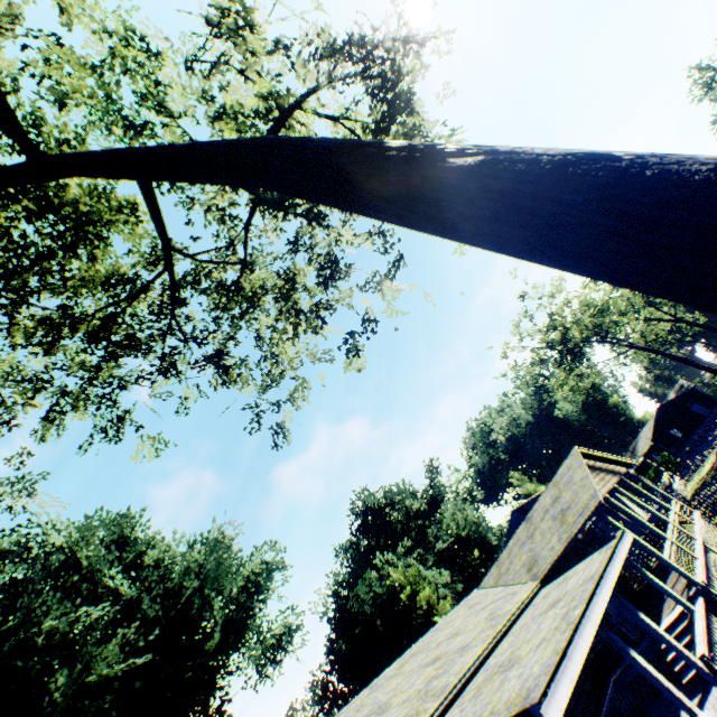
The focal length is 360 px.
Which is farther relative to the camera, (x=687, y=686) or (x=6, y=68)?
(x=687, y=686)

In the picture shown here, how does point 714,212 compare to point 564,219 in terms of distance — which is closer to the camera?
point 714,212

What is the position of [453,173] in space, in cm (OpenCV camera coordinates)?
(55, -109, 210)

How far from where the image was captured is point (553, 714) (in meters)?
5.62

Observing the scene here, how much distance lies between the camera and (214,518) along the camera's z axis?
1698 inches

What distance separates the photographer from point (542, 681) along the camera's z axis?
6082mm

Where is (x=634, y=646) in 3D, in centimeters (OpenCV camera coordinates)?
(1047, 1094, 1359)

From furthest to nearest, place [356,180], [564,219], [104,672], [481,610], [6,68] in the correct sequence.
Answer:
1. [104,672]
2. [481,610]
3. [6,68]
4. [356,180]
5. [564,219]

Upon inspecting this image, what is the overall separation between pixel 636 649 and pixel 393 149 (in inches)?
730

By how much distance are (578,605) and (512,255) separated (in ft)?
33.0

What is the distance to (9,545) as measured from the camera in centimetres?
2809

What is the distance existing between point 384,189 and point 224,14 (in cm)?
458

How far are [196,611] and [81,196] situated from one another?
3672 cm

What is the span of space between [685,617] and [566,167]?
1674 cm

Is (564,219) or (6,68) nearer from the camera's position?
(564,219)

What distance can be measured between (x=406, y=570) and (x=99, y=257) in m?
45.4

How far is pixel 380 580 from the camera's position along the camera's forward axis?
4281cm

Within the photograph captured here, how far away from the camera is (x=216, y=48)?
6059 mm

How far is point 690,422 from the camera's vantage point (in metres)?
58.3

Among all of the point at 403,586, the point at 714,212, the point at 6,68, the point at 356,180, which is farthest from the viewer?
the point at 403,586

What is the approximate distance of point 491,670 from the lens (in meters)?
9.12

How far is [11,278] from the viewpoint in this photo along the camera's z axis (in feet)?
23.5

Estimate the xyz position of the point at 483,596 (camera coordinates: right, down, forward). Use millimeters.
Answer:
(6326, 12057, 18156)
